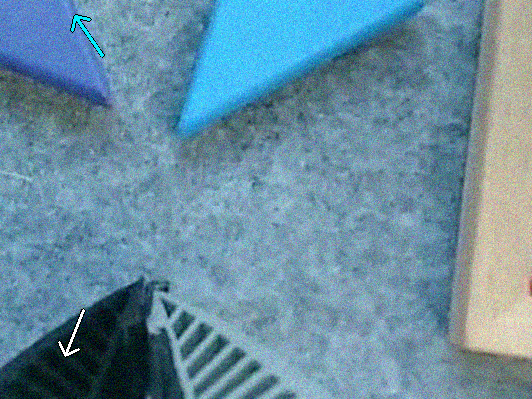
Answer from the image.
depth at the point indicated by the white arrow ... 105 mm
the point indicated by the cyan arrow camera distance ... 125 mm
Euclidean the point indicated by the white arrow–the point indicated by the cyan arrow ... 58 mm
